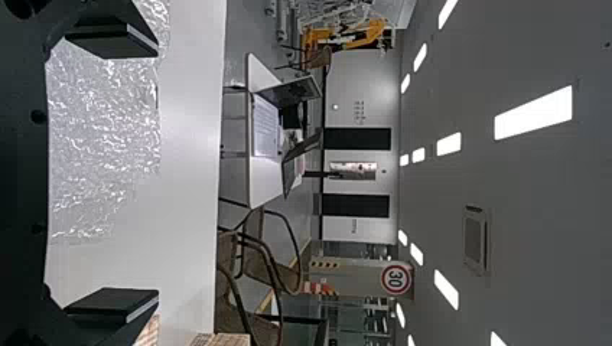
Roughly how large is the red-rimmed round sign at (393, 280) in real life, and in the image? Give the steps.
True span ≈ 44.9 cm
Endpoints: (381, 280), (412, 280)
Apparent span = 412 − 381 = 31 px
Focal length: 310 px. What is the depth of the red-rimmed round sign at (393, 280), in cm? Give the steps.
Depth = focal length × true span / apparent span = 310 × 44.9 / 31 = 449.0 cm
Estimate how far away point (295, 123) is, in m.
1.68
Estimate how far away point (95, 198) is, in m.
0.31
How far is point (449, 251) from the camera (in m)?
4.65
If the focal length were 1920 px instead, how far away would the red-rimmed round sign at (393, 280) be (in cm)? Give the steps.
Depth = focal length × true span / apparent span = 1920 × 44.9 / 31 = 2780.9 cm
